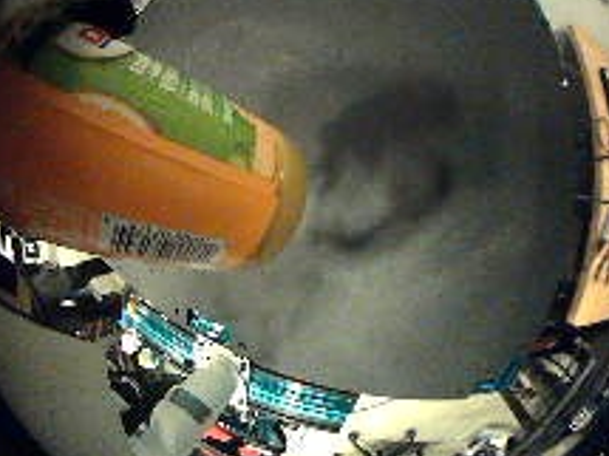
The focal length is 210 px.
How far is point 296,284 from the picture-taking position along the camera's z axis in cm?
30.3

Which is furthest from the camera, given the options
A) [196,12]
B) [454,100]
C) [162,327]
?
[162,327]

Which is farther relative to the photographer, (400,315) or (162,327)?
(162,327)

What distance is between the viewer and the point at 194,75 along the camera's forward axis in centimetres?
32.2

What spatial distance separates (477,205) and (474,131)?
105 millimetres

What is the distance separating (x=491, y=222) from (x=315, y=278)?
0.827 ft

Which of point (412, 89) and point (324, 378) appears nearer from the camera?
point (412, 89)

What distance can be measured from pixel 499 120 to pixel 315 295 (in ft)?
1.214

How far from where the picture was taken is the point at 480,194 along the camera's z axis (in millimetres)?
236

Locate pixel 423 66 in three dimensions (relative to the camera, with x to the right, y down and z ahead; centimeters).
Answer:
(17.8, -23.3, 23.5)

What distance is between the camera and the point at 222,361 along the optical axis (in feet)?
1.453

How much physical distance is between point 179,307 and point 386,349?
0.339m

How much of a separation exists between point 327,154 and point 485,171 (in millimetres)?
225

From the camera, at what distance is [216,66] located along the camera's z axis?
31.1cm

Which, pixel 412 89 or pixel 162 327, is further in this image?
pixel 162 327

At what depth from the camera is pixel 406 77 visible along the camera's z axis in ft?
0.802

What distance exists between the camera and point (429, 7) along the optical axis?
0.215 metres

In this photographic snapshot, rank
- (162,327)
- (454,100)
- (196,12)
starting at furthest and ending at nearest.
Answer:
(162,327) > (196,12) > (454,100)

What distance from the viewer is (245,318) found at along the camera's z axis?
32.6 cm

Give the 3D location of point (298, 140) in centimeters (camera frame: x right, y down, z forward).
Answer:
(-0.9, -12.1, 28.7)

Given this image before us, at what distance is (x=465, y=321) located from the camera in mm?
254

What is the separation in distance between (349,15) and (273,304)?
486 millimetres

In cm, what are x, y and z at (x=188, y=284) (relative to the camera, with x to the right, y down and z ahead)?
(-19.3, 10.1, 34.6)
